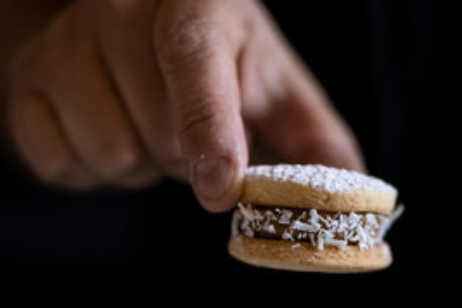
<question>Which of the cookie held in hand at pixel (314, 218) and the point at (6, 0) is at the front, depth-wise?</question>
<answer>the cookie held in hand at pixel (314, 218)</answer>
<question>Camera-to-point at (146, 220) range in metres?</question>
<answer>0.600 meters</answer>
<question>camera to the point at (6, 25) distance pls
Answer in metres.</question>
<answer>0.600 meters</answer>
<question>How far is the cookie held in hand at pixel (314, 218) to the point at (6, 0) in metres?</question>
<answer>0.243 meters</answer>
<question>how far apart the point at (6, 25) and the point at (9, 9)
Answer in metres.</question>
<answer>0.008 meters</answer>
